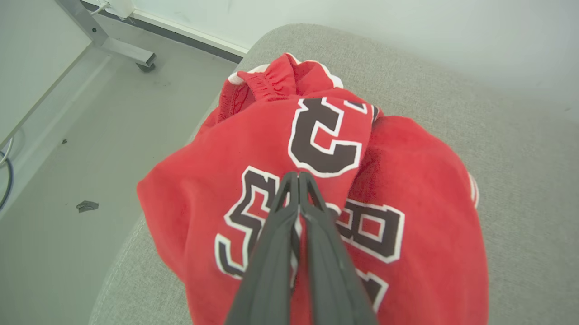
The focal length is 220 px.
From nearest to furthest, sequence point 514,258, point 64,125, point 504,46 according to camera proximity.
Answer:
point 514,258 < point 504,46 < point 64,125

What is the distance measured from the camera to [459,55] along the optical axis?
40.1cm

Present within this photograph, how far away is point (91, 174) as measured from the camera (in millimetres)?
564

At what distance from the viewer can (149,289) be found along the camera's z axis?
191mm

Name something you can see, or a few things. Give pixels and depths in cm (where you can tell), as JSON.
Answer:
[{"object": "small dark scrap", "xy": [86, 206], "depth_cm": 53.2}, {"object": "grey floor", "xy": [68, 149], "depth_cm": 59.1}, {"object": "metal frame leg", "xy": [131, 54], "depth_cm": 60.5}, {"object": "garment", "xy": [217, 190]}]

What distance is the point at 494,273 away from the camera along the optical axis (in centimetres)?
18.7

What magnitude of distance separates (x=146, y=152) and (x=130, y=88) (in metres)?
0.241

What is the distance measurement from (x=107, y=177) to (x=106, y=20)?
21.48 inches

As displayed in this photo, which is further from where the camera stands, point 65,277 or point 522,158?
point 65,277

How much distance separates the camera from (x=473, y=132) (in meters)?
0.242

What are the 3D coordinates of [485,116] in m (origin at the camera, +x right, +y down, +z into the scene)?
(0.232, -0.066, 0.255)

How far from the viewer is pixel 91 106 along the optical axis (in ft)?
2.066

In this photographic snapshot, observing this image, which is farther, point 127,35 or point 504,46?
point 127,35

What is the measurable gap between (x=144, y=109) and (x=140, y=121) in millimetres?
42

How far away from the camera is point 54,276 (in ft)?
1.550

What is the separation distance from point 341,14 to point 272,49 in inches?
8.20

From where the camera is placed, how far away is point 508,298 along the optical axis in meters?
0.180

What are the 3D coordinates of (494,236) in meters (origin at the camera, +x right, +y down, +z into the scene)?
(0.191, 0.061, 0.198)
